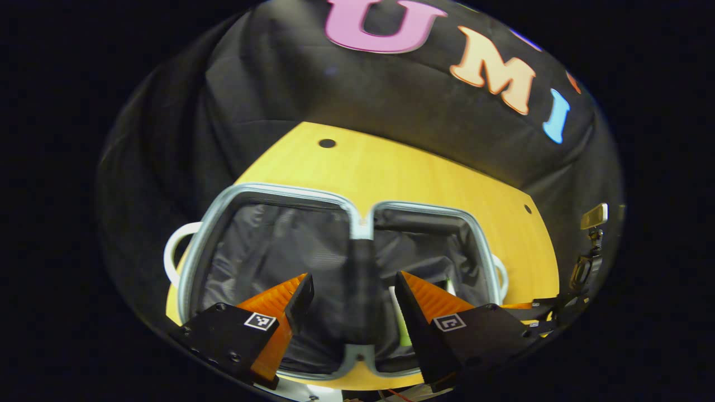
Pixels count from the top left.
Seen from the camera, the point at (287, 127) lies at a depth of 57.9 cm.
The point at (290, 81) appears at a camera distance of 41.6 cm.
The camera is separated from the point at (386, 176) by 44.7 cm.
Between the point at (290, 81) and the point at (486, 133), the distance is 67.8 cm.
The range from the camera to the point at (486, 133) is 44.2 cm.
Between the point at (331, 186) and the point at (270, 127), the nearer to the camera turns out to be the point at (331, 186).
